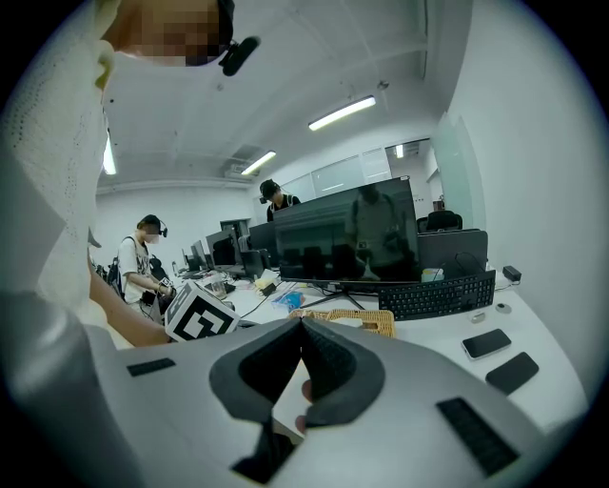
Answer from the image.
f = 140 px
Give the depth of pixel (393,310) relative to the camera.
0.41 metres

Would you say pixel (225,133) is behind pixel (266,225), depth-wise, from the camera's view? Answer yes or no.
yes

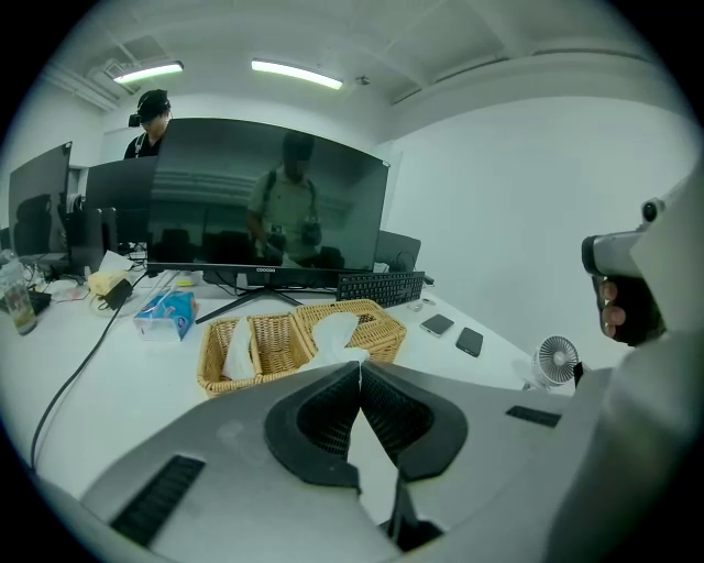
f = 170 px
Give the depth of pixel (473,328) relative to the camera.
0.55 metres

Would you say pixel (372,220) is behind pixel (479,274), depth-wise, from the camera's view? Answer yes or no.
no

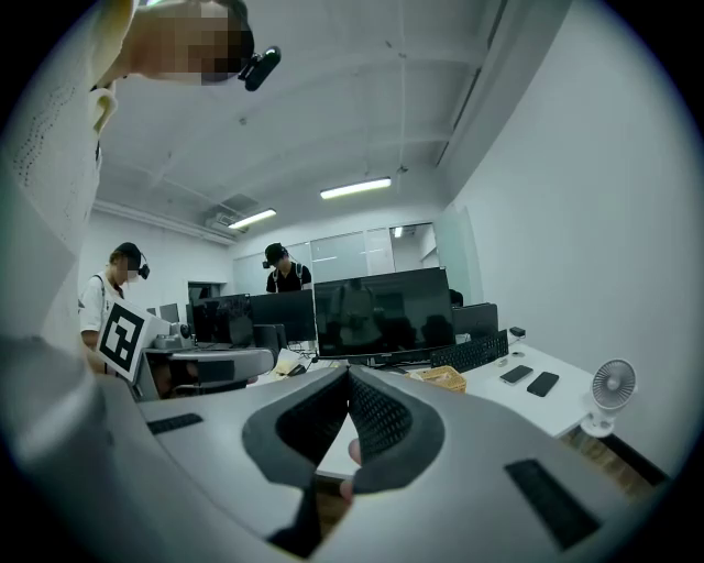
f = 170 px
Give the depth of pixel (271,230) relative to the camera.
3.58 metres

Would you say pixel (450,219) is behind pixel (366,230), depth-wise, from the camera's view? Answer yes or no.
no

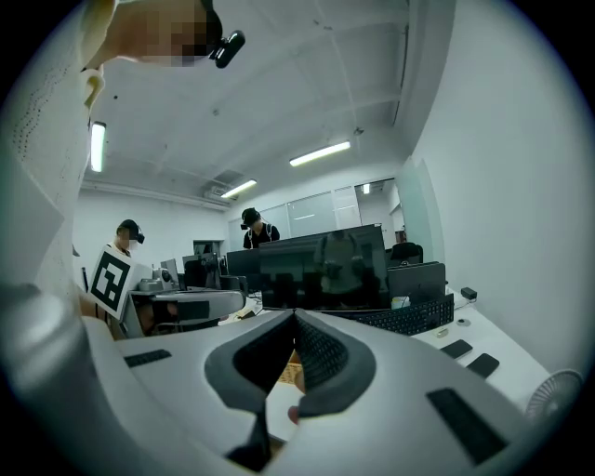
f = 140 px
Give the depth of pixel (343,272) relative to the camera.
0.57 metres

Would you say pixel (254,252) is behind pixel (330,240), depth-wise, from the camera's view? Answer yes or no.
yes

